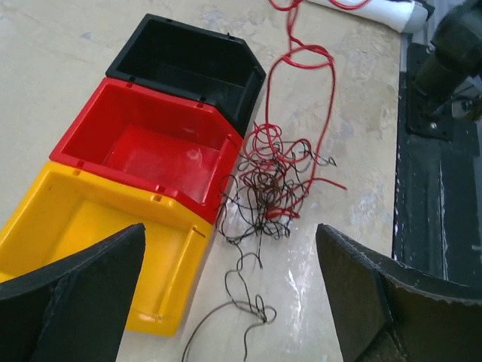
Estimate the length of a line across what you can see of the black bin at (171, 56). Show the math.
True span: about 18.2 cm
Opposite edges: (130, 38), (258, 95)
Apparent span = sqrt((258 - 130)^2 + (95 - 38)^2) = 140 px
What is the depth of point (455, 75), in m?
0.42
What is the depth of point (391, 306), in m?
0.08
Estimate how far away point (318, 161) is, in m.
0.42
